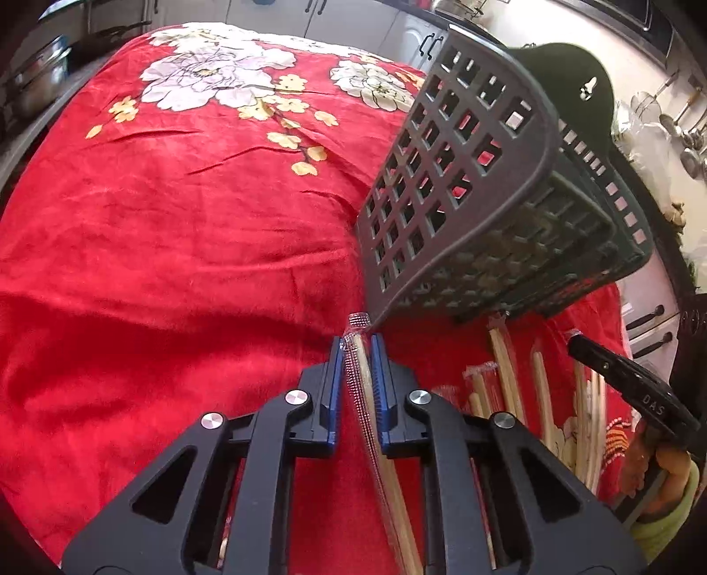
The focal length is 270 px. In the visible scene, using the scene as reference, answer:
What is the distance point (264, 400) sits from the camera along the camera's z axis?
0.09 metres

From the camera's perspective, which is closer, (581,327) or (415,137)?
(415,137)

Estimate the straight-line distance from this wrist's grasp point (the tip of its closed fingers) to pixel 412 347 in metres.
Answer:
0.03

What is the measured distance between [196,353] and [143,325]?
0.087 feet

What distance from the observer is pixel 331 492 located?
0.09m

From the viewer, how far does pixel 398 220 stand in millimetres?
106

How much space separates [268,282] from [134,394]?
0.08 m

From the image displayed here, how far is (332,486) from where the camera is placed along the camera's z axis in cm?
8.9

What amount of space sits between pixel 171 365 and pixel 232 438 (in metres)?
0.05

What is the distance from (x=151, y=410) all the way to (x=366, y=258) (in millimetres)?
121

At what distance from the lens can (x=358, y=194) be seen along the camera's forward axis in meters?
0.17

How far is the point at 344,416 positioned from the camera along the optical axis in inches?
4.07

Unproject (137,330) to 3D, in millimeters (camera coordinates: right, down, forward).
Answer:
(-88, 20, 84)

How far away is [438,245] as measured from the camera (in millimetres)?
81

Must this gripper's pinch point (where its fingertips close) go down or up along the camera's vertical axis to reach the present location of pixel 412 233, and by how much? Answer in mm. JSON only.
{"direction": "up", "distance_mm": 52}

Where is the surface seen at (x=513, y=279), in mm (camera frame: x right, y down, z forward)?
(70, -1, 104)

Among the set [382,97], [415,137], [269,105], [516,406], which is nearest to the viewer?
[415,137]

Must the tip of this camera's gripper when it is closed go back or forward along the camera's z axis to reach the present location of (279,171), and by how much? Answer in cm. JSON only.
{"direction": "forward", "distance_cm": 2.0}

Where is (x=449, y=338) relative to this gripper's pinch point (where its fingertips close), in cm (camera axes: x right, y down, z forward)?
(5.3, -0.4, 1.0)

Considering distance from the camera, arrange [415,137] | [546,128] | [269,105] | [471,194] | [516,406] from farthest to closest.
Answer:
[269,105] → [516,406] → [415,137] → [471,194] → [546,128]

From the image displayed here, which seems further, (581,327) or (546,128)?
(581,327)

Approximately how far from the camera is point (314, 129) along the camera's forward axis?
7.10 inches

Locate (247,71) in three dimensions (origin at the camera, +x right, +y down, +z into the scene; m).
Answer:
(-0.102, -0.203, 0.191)

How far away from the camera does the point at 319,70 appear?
22.7 cm

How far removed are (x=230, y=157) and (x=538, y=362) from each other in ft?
0.82

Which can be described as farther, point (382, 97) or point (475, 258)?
point (382, 97)

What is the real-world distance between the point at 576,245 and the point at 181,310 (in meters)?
0.16
